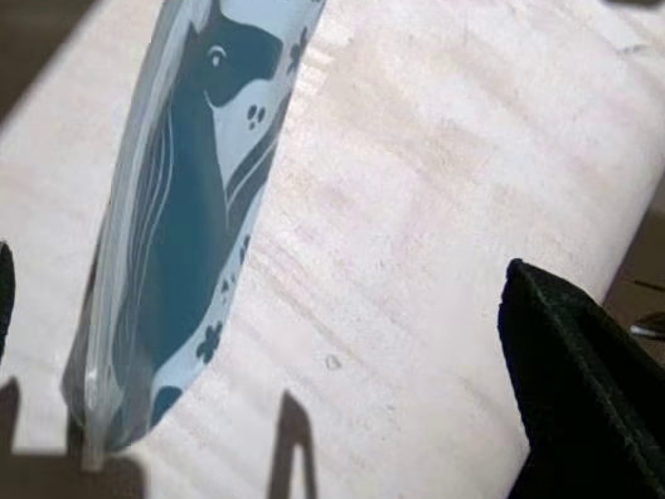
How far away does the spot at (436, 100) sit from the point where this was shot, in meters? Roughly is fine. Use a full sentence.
Seen from the camera, the spot at (436, 100) lies at a depth of 0.29m.
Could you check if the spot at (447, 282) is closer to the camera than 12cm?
No
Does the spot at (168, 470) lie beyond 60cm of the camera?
No
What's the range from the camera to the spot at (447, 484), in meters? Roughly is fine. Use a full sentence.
The spot at (447, 484) sits 0.26m from the camera.
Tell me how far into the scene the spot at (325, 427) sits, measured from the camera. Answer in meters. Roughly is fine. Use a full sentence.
The estimated depth of the spot at (325, 427) from the camera is 0.25m.
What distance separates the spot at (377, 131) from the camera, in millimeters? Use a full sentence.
The distance from the camera to the spot at (377, 131) is 285mm.
